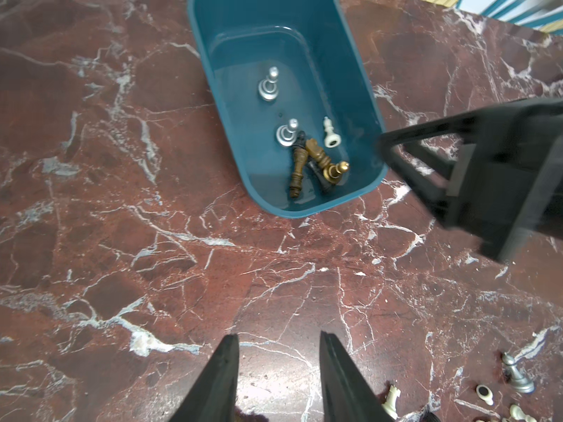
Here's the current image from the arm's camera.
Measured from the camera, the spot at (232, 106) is 27.9 centimetres away.
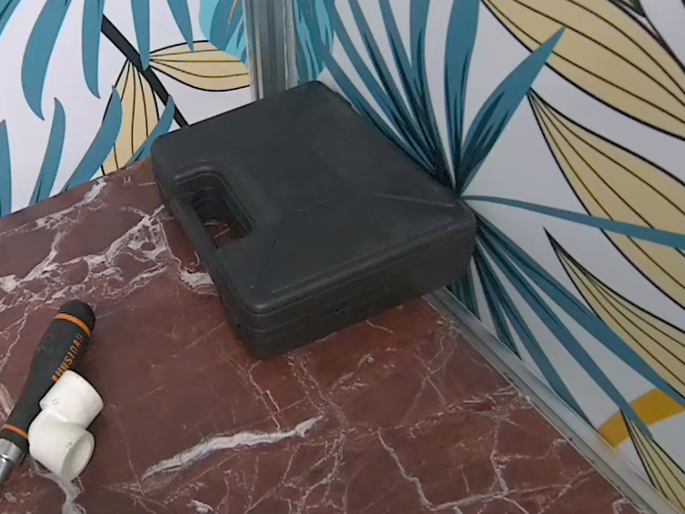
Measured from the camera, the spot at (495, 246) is 51.6 centimetres away.
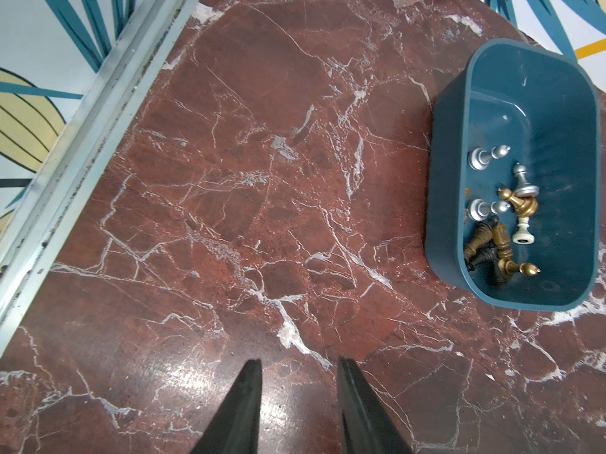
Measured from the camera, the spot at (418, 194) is 30.0 centimetres away.
